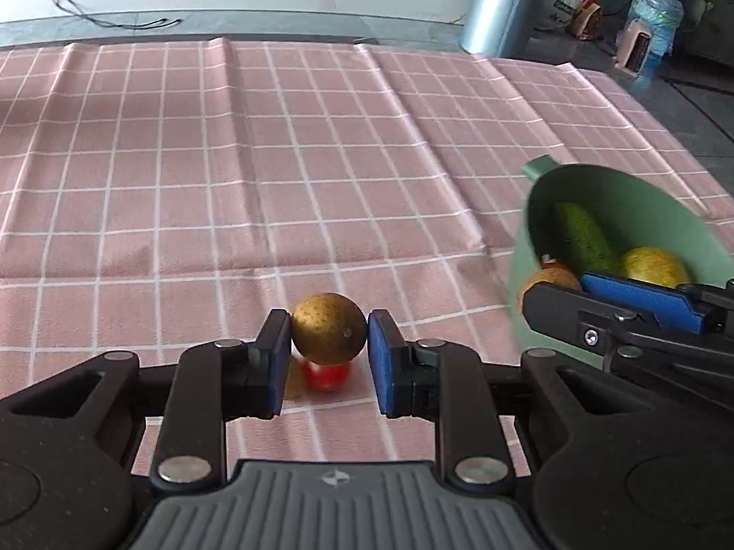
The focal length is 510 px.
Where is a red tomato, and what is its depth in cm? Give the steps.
Pixel: (322, 378)
Endpoints: (302, 374), (348, 378)
Apparent size = sqrt((348 - 302)^2 + (378 - 374)^2) = 46 px
Actual size: about 2.5 cm
Distance from the camera = focal length * actual size / apparent size = 510 * 2.5 / 46 = 27.7 cm
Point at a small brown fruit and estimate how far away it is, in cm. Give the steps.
Pixel: (326, 323)
Endpoints: (328, 293), (328, 364)
Apparent size = 364 - 293 = 71 px
Actual size: about 2.2 cm
Distance from the camera = focal length * actual size / apparent size = 510 * 2.2 / 71 = 15.8 cm
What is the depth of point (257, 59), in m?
0.543
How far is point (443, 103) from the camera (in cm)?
54.1
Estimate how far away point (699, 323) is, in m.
0.138
